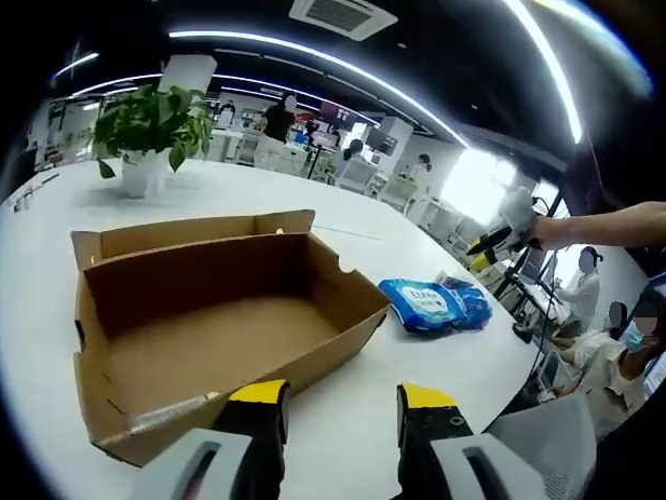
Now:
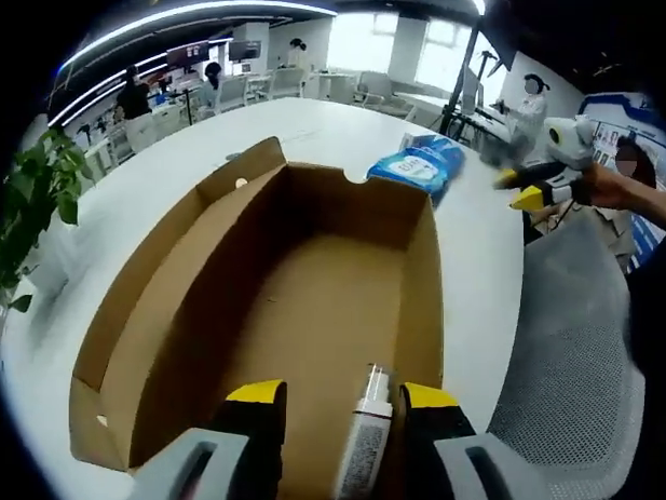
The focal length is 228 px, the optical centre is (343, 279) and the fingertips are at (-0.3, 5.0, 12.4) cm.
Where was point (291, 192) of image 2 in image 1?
[301, 257]
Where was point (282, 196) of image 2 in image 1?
[292, 254]
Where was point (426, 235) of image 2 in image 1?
[357, 331]
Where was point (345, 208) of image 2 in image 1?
[333, 293]
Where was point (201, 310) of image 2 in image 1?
[177, 272]
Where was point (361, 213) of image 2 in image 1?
[339, 300]
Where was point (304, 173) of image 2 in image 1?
[314, 246]
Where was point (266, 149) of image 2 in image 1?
[305, 217]
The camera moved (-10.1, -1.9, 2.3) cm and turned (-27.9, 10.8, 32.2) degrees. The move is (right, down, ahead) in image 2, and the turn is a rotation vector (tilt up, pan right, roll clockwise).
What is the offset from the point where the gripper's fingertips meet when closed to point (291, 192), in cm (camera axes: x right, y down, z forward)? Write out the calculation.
Match in image 1: (301, 257)
Lens distortion: small
Corrected for the turn = (301, 257) rotated by (27.9, -10.8, -32.2) degrees = (203, 178)
Disparity in x = 203 − 291 = -88 px
Pixels from centre = 203 − 343 = -140 px
Depth = (focal length × move right − pixels from centre × move ahead) ÷ disparity = (228 × (-10.1) − (-140) × 2.3) ÷ (-88) = (-2302.8 − (-322)) ÷ (-88) = -1980.8 ÷ (-88) = 22.5 cm
Right of the camera ≈ -5.5 cm
Down from the camera ≈ -9.2 cm
From the fingertips = (right, down, depth) − fingertips = (-5.5, -9.2, 22.5) − (-0.3, 5.0, 12.4) = (-5.2, -14.2, 10.1) cm
Between the fingers? no
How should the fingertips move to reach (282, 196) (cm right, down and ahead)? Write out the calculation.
Match in image 1: (292, 254)
Lens distortion: small
Corrected for the turn = (292, 254) rotated by (27.9, -10.8, -32.2) degrees = (191, 181)
Disparity in x = 191 − 282 = -91 px
Pixels from centre = 191 − 343 = -152 px
Depth = (focal length × move right − pixels from centre × move ahead) ÷ disparity = (228 × (-10.1) − (-152) × 2.3) ÷ (-91) = (-2302.8 − (-349.6)) ÷ (-91) = -1953.2 ÷ (-91) = 21.5 cm
Right of the camera ≈ -6.2 cm
Down from the camera ≈ -8.4 cm
From the fingertips = (right, down, depth) − fingertips = (-6.2, -8.4, 21.5) − (-0.3, 5.0, 12.4) = (-5.9, -13.4, 9.1) cm
Between the fingers? no
